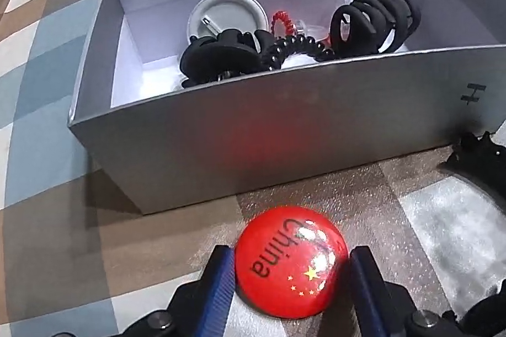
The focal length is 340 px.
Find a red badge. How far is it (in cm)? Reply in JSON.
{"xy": [288, 267], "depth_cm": 11.6}
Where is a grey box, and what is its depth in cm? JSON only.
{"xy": [291, 148], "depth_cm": 12.2}
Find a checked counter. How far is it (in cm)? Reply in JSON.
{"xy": [14, 103], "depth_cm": 17.0}
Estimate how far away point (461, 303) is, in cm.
12.0
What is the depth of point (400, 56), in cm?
9.3
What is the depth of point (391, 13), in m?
0.140
